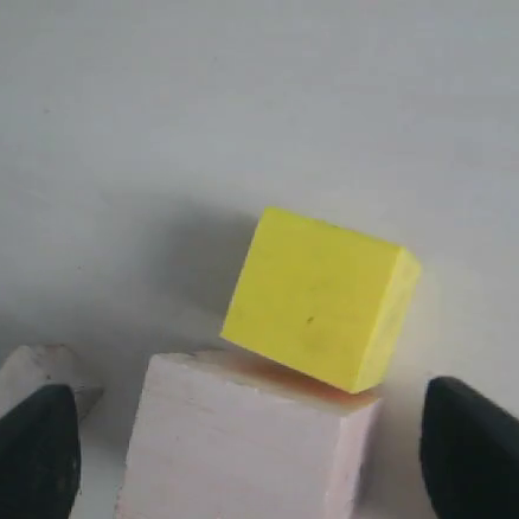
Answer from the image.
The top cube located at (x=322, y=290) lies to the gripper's right.
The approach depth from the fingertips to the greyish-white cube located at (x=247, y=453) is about 72 mm.
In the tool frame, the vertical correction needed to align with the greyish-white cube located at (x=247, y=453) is 64 mm down.
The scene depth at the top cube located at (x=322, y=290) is 226 mm.
